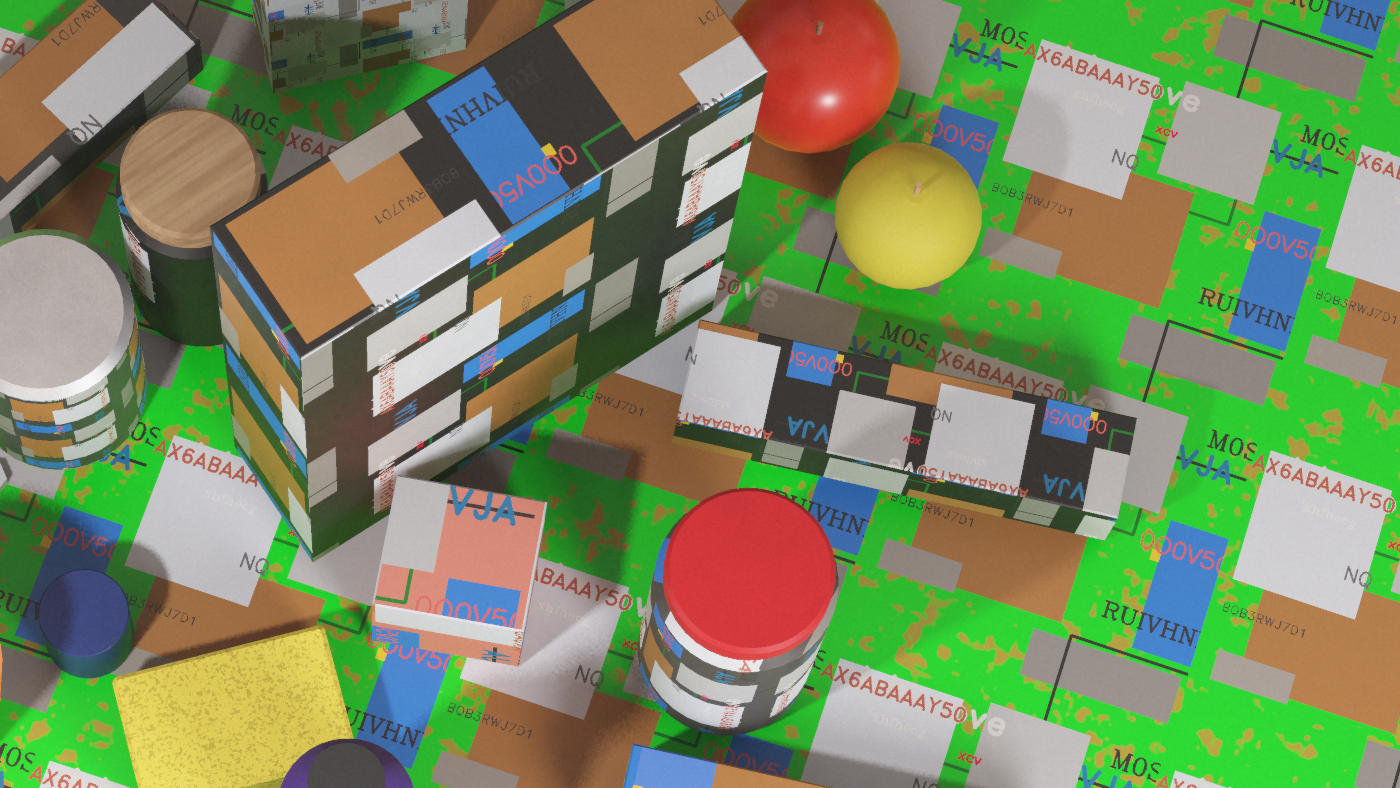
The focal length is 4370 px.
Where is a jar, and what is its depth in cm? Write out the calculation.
Pixel: (737, 611)
Endpoints: (650, 589), (824, 633)
Size in pixels = √((824 − 650)² + (633 − 589)²) = 179 px
Real size ≈ 7.2 cm
Depth = focal length × real size ÷ size in pixels = 4370 × 7.2 ÷ 179 = 175.8 cm
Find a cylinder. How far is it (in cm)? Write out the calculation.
Pixel: (86, 623)
Endpoints: (73, 570), (99, 676)
Size in pixels = √((99 − 73)² + (676 − 570)²) = 109 px
Real size ≈ 4.7 cm
Depth = focal length × real size ÷ size in pixels = 4370 × 4.7 ÷ 109 = 188.4 cm
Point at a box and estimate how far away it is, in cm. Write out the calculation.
Pixel: (457, 570)
Endpoints: (381, 557), (533, 584)
Size in pixels = √((533 − 381)² + (584 − 557)²) = 154 px
Real size ≈ 6.4 cm
Depth = focal length × real size ÷ size in pixels = 4370 × 6.4 ÷ 154 = 181.6 cm
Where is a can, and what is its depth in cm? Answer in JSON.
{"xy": [66, 351], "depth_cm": 177.7}
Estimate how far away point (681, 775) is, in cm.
181.7
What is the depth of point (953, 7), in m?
1.968
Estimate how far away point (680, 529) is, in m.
1.739
